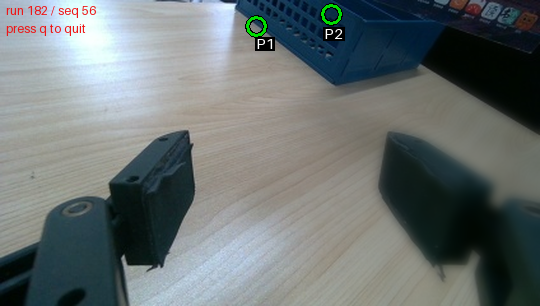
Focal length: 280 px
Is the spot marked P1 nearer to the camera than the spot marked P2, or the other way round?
spot marked P2
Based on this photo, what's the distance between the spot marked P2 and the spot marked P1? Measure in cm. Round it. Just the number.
15
